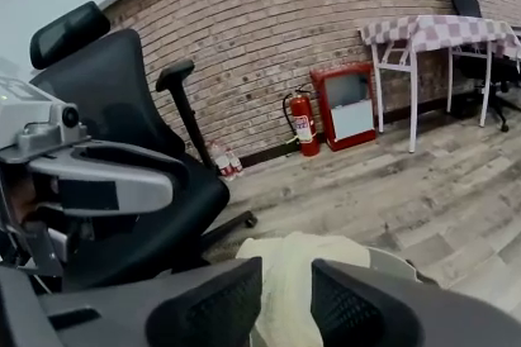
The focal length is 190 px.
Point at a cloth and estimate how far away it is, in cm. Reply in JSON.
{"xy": [426, 32], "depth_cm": 59.0}
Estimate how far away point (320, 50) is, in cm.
115.4
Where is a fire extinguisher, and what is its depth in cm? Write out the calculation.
Pixel: (302, 124)
Edges: (292, 93), (313, 155)
Span in the image = √((313 - 292)² + (155 - 93)²) = 65 px
Actual span ≈ 45.9 cm
Distance = focal length × actual span / span in the image = 190 × 45.9 / 65 = 134.2 cm
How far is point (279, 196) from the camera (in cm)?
110.4
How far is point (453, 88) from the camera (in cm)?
139.3
